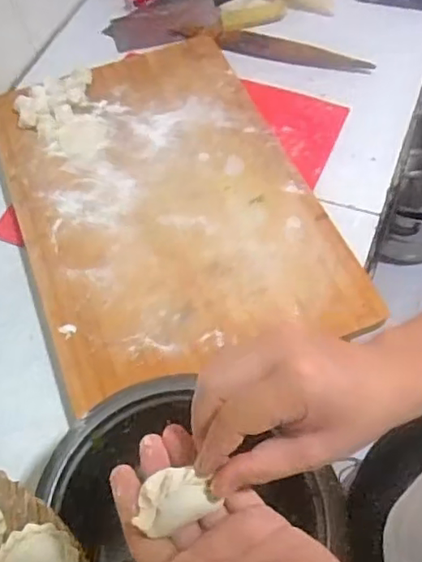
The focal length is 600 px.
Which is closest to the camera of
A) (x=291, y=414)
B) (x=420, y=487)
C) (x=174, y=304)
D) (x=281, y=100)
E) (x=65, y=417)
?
(x=291, y=414)

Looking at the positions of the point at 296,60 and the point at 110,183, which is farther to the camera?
the point at 296,60

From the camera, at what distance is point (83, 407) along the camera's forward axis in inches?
25.12

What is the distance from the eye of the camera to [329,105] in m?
0.94

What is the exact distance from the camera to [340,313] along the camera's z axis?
2.316ft

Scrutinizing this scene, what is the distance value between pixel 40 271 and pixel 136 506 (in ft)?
1.58

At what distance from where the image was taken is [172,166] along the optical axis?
2.784 feet

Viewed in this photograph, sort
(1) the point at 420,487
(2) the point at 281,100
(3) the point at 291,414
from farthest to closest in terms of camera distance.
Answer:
(2) the point at 281,100, (1) the point at 420,487, (3) the point at 291,414

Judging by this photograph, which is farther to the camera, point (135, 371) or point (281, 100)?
point (281, 100)

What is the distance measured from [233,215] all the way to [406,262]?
0.96 metres

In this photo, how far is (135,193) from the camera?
819 mm

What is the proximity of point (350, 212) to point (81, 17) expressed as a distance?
608mm

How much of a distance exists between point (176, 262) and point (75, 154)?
9.90 inches

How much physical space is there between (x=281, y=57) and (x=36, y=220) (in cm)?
50.1

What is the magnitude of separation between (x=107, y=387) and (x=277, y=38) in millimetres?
662

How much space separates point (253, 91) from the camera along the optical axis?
0.95 meters

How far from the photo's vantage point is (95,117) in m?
0.91

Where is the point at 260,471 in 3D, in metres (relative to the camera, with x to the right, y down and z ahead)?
(0.025, 0.098, 0.306)

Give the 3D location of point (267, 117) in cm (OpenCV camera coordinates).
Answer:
(8.4, -24.5, 91.7)

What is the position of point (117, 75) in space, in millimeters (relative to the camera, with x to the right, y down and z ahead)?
(-150, -326, 972)

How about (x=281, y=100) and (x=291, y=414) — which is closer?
(x=291, y=414)

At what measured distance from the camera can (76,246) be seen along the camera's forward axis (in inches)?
30.23

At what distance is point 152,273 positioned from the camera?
744 millimetres
